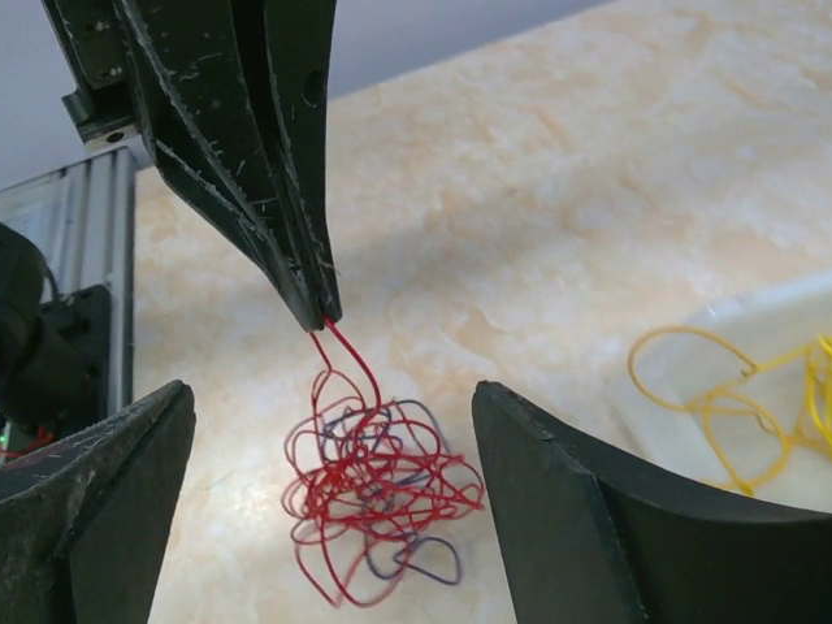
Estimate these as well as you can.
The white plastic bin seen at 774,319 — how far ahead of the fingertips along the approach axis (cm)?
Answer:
Around 8.5 centimeters to go.
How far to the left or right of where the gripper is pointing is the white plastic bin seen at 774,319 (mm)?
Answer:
201 millimeters to the right to line up with the white plastic bin seen at 774,319.
